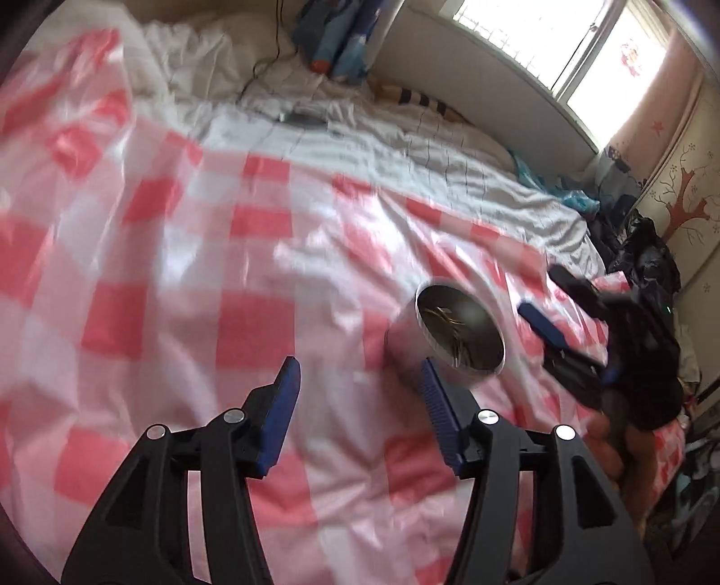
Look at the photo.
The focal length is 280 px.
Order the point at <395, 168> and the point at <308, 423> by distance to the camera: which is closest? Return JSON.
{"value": "point at <308, 423>"}
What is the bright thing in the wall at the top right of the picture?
A window
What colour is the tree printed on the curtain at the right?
Reddish brown
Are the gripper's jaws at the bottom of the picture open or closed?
Open
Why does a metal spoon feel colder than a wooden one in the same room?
Metal conducts heat away from your hand faster than wood does.
